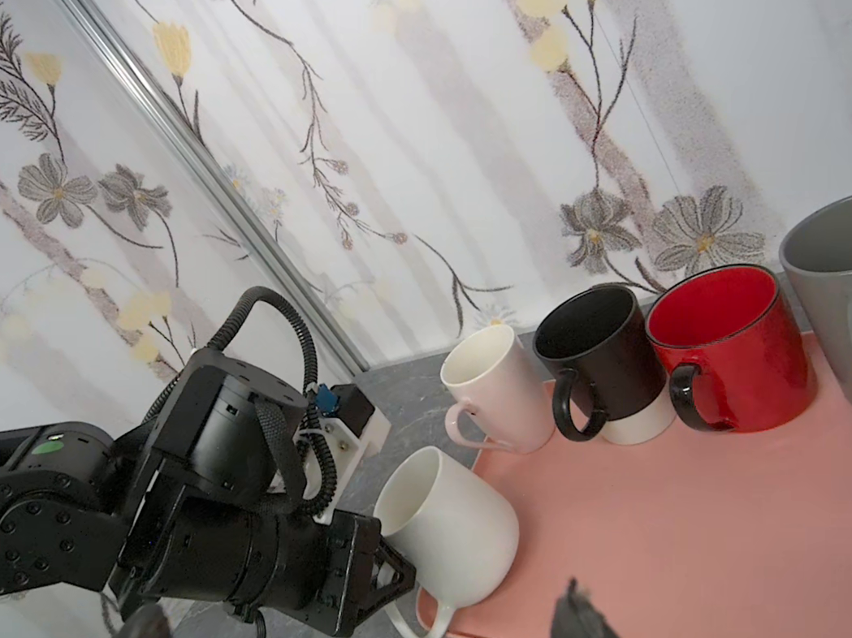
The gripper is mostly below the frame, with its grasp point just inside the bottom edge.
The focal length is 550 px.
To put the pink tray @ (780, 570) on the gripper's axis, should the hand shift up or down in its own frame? down
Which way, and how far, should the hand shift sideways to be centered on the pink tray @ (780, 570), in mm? right 248
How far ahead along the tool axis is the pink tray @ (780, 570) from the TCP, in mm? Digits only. 161
